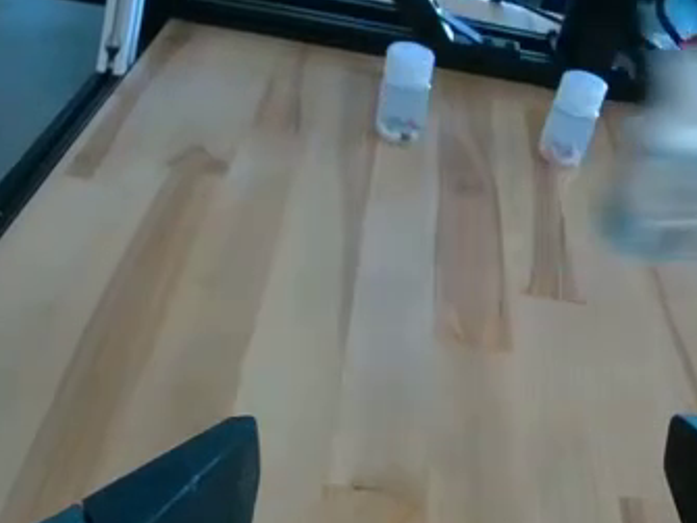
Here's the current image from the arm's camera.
What horizontal-and-vertical displacement aligns the gripper with the white bottle located at column 408, row 61?
Left: 0.8 inches, up: 2.8 inches.
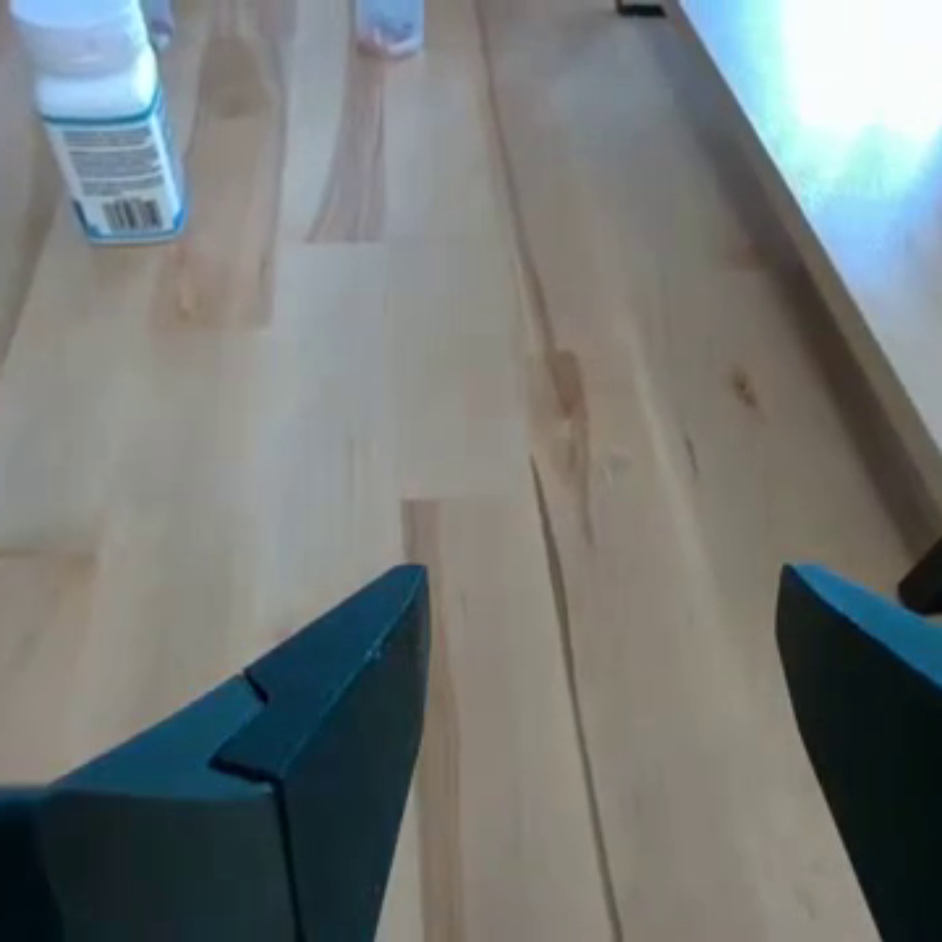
What horizontal-and-vertical displacement aligns the gripper with the white bottle located at column 116, row 113?
Left: 6.3 inches, up: 2.7 inches.
